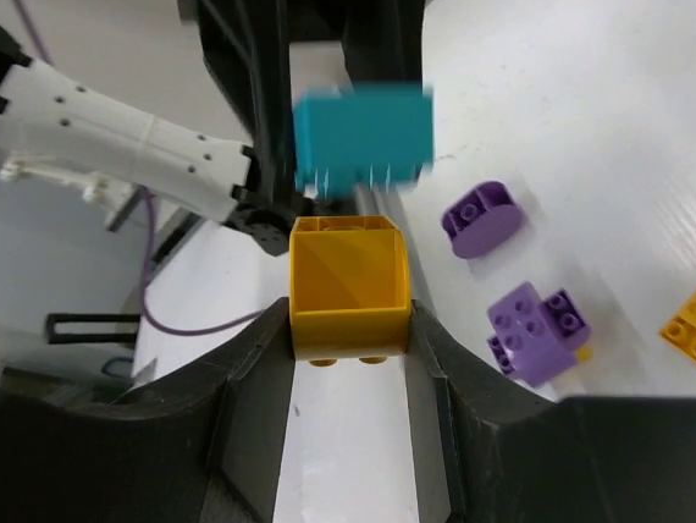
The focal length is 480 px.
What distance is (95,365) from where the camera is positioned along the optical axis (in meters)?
2.744

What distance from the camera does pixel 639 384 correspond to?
0.280 metres

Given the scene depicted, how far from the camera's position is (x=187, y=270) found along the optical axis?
910 mm

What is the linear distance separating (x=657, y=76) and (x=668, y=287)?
168mm

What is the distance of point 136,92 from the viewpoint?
2.276 ft

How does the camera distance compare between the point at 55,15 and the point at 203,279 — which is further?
the point at 203,279

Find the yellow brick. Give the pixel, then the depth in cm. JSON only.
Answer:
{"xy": [348, 273], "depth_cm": 13.5}

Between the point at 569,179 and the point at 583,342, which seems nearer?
the point at 583,342

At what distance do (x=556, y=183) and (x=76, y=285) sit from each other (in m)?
2.690

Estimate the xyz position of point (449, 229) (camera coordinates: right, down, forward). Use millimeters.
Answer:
(86, -27, 399)

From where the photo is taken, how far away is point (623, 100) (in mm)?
356

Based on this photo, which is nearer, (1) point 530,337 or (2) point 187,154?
(1) point 530,337

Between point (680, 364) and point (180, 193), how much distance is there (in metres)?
0.403

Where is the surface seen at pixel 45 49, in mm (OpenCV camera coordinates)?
(-396, -278, 631)

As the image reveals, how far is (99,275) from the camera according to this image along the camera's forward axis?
8.648ft

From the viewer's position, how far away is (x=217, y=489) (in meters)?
0.073

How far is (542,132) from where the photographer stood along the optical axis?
404 millimetres

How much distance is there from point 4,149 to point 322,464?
0.383 metres
